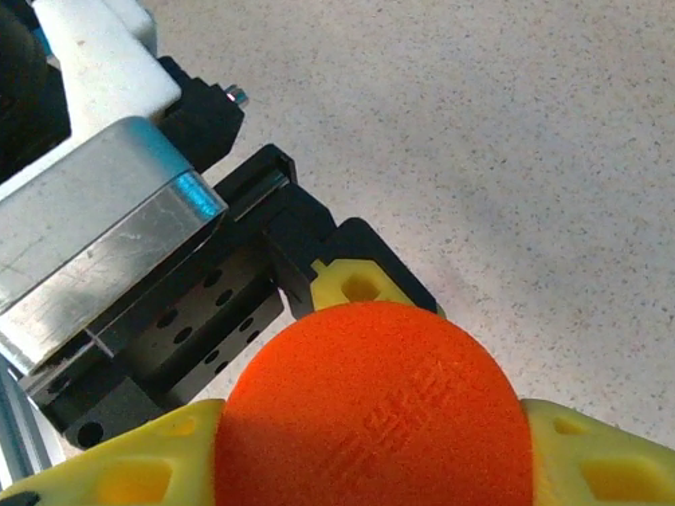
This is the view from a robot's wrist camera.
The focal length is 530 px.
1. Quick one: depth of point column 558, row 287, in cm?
38.6 cm, roughly.
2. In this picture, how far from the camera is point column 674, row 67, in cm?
That's 42.1 cm.
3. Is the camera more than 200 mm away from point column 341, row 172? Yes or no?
Yes
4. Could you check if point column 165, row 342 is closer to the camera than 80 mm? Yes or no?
No
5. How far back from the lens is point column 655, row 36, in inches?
Maybe 17.1 in.
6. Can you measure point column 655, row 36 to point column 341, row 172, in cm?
Estimated: 29.9 cm.
